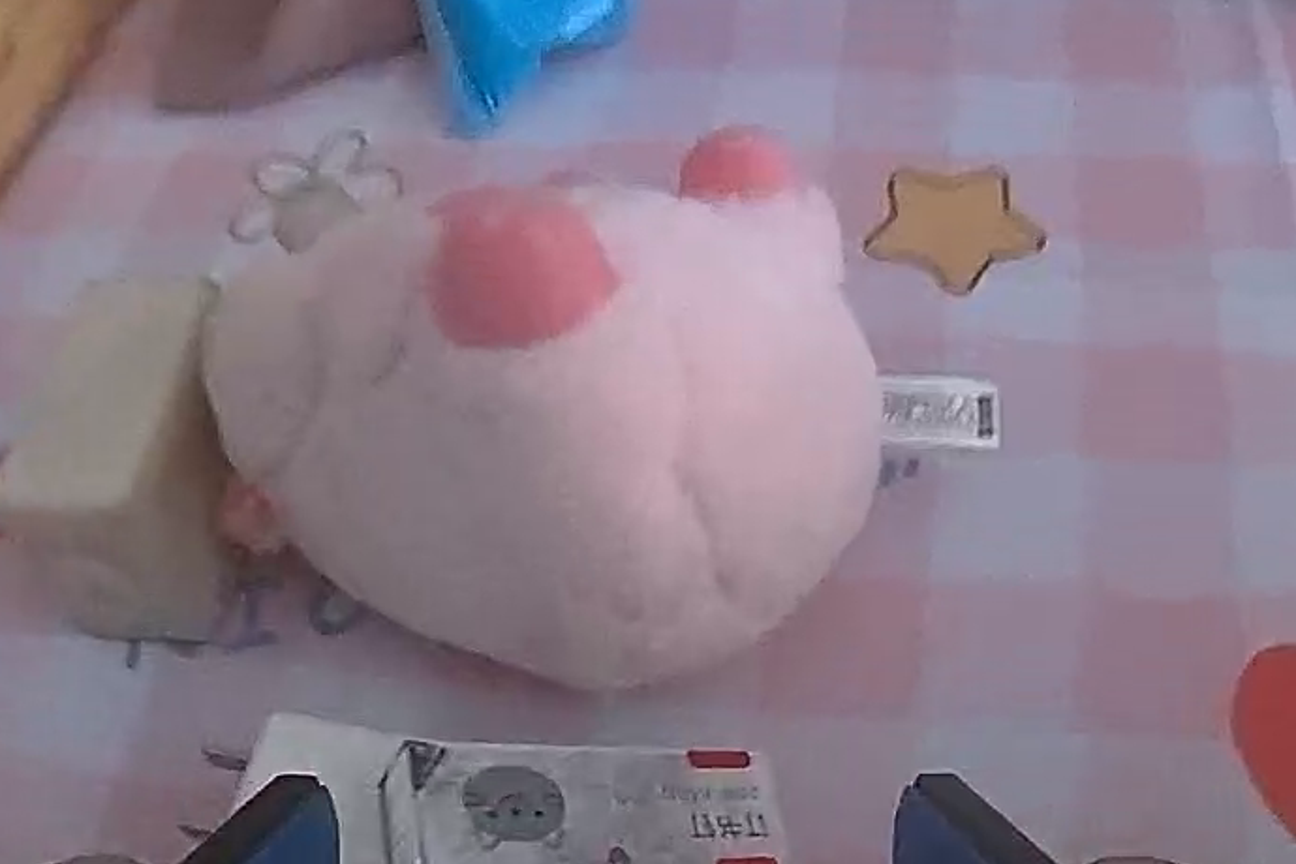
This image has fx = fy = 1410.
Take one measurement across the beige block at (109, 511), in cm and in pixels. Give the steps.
Real size: about 6.4 cm
Endpoints: (91, 287), (120, 639)
Apparent size = sqrt((120 - 91)^2 + (639 - 287)^2) = 353 px
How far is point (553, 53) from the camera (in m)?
0.309
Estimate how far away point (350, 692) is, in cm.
23.2
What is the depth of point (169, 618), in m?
0.237
